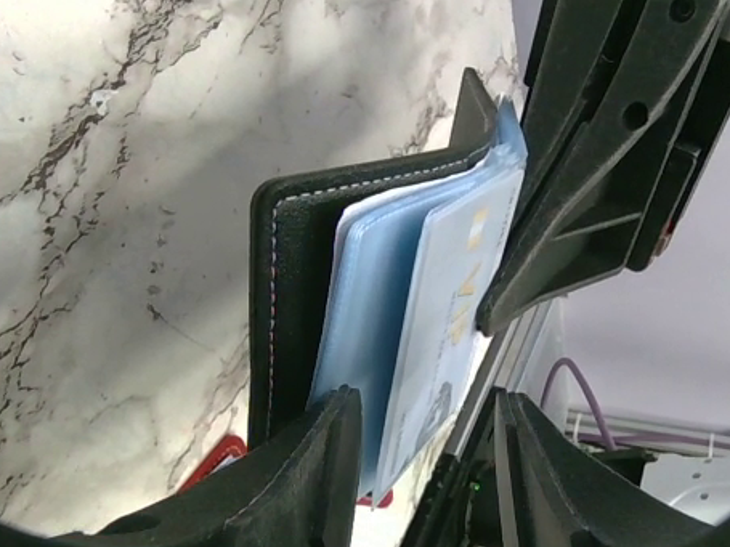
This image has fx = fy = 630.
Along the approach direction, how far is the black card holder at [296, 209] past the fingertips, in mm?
8
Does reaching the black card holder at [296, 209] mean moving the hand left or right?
left
